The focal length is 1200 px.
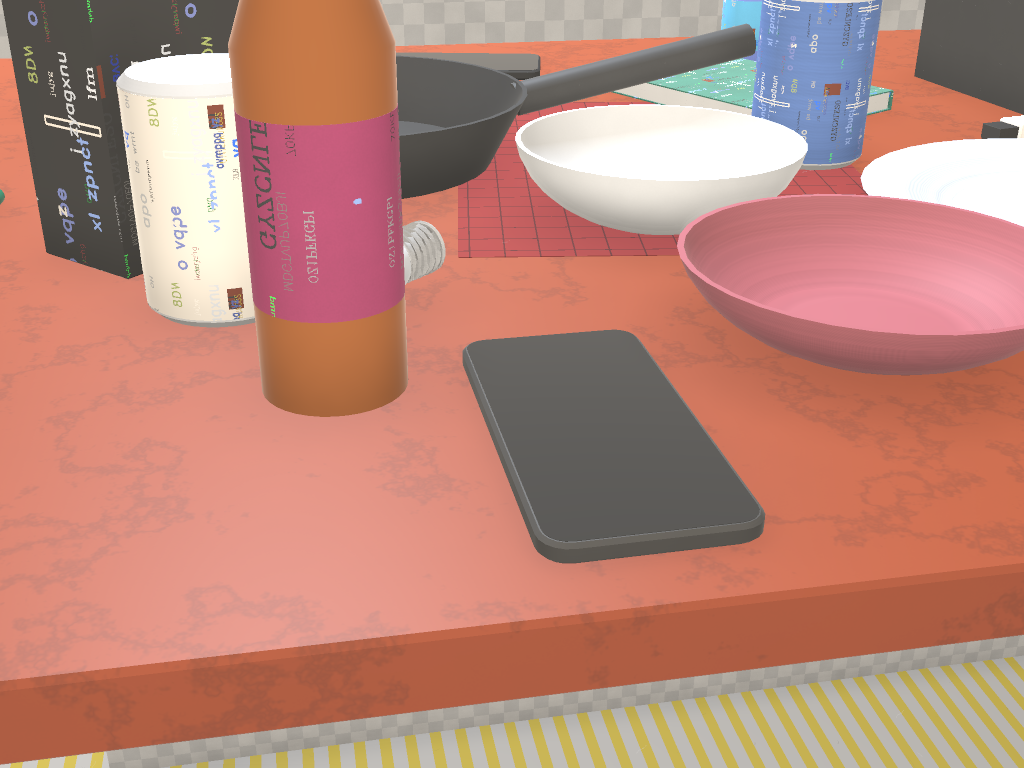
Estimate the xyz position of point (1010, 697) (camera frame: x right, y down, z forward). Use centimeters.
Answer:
(71.0, 44.7, 170.8)

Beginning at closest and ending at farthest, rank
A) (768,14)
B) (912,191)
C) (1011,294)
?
(1011,294) < (912,191) < (768,14)

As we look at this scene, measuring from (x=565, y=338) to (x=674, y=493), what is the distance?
0.430ft

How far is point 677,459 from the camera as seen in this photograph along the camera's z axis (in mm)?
424

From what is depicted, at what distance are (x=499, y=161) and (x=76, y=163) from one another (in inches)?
11.49

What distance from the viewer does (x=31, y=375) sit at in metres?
0.502

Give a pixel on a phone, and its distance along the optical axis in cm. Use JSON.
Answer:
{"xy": [605, 449], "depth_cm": 43.1}

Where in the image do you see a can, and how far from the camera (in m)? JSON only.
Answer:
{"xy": [187, 188], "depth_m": 0.514}

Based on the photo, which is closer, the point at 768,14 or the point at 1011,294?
the point at 1011,294

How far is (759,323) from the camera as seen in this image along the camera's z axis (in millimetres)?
479

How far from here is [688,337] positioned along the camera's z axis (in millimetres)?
539

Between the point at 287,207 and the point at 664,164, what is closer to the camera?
the point at 287,207

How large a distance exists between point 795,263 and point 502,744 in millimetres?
1176

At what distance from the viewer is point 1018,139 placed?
2.582ft

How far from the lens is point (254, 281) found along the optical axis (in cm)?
46.1

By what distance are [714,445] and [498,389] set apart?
9.0cm

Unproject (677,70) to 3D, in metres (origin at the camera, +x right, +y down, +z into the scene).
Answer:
(0.113, -0.214, 0.820)

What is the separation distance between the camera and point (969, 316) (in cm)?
54.8

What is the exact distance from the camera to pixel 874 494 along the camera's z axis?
0.419m
